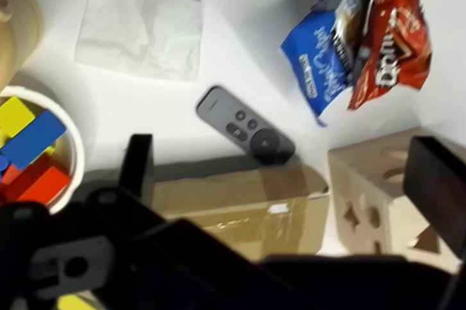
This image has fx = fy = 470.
Suppose I flip the picture like a mirror. Where does the grey remote control at 245,125 land relative to the blue block at 33,140: right or left?
a. left
b. right
a.
Which vertical edge of the frame is the closest one to the blue snack bag at 319,51, left or right?
a. right
b. left
a.
Which half, bottom or top, does the blue snack bag at 319,51 occupy after the frame is given a three-quarter turn clockwise?
a. bottom
b. top
b.
If the photo were read like a map with north at the top, which of the white tissue at 139,25 or the yellow block at 12,117 would be further south?
a. the yellow block
b. the white tissue
a.
Would the centre of the photo get closer to the red snack bag at 394,47 if the red snack bag at 394,47 were nudged slightly leftward?
a. yes
b. no
a.
